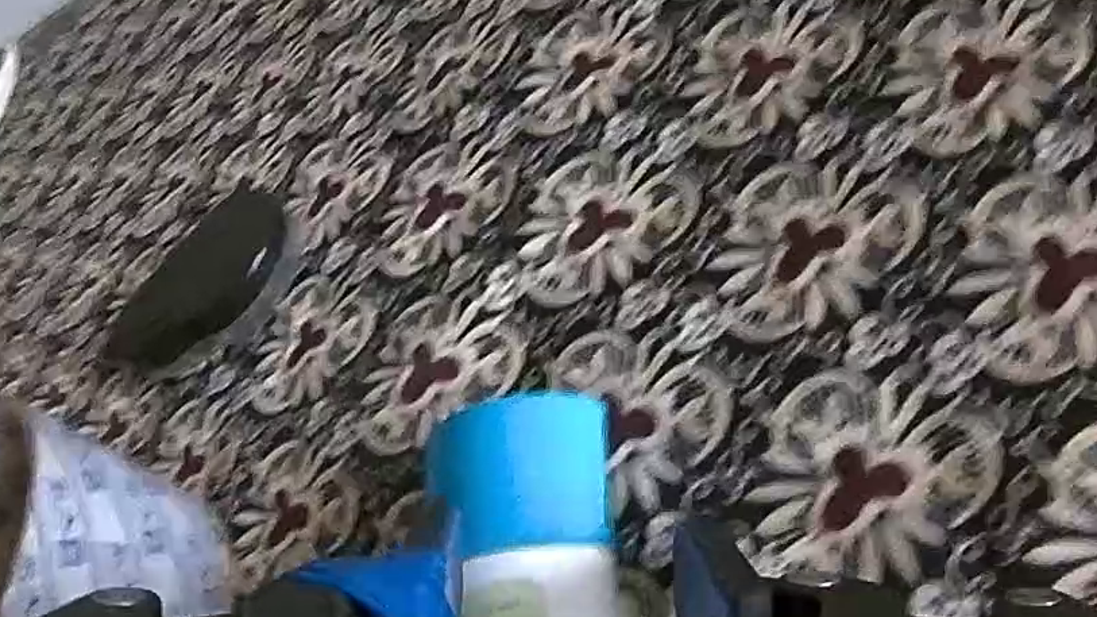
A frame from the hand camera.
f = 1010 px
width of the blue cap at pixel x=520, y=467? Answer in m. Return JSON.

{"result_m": 0.032}

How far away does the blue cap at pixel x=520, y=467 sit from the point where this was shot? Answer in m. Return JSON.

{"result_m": 0.167}

